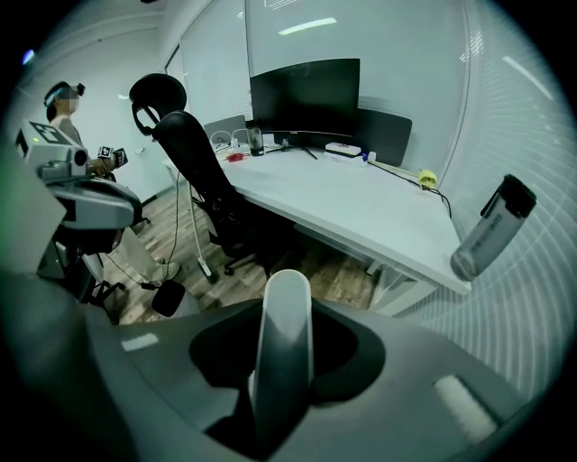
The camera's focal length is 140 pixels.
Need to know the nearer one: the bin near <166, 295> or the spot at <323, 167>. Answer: The spot at <323, 167>.
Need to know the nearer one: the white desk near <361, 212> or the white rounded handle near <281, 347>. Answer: The white rounded handle.
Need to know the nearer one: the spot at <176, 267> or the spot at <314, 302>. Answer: The spot at <314, 302>.
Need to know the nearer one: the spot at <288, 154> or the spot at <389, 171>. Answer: The spot at <389, 171>.
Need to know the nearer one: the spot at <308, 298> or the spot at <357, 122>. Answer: The spot at <308, 298>.
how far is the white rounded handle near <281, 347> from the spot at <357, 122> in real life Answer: 30.1 inches.
